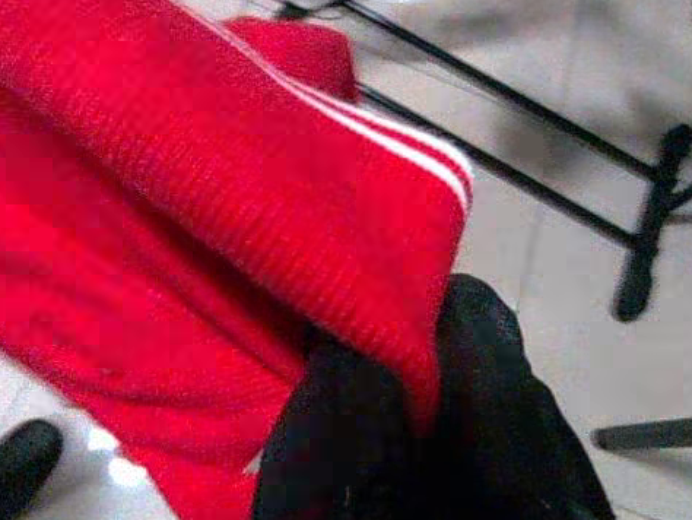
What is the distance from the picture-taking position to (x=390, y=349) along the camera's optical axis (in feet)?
0.208

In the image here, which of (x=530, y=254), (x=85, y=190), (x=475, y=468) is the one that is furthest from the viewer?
(x=530, y=254)

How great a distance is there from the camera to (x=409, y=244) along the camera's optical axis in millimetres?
78

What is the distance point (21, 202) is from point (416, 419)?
77 millimetres

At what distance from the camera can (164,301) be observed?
98mm

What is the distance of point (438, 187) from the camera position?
8.9 cm

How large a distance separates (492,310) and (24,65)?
6.4 centimetres

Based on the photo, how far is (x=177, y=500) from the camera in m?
0.099

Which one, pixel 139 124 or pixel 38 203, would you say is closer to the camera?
pixel 139 124

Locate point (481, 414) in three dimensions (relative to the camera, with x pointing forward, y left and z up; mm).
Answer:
(63, -14, -16)

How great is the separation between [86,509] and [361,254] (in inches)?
27.84

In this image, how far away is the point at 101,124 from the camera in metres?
0.067

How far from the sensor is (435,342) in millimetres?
72

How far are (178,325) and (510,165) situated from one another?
0.861 metres

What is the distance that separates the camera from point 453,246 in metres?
0.085

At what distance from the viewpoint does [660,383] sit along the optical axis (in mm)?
812

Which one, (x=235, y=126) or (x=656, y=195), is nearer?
(x=235, y=126)

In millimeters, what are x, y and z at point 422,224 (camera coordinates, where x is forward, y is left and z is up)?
(82, -11, 5)

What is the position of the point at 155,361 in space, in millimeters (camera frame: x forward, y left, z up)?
(98, 31, -17)

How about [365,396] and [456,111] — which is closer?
[365,396]

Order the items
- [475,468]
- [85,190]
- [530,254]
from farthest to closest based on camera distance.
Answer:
[530,254]
[85,190]
[475,468]

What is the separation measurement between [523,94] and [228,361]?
3.115 feet

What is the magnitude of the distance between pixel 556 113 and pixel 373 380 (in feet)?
3.213
